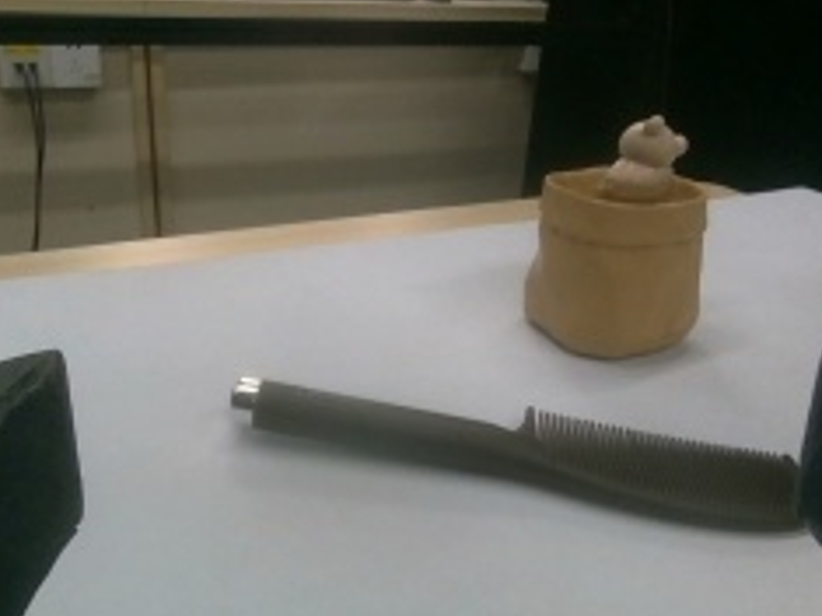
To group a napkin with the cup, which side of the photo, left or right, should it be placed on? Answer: right
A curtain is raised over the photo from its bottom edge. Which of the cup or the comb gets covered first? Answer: the comb
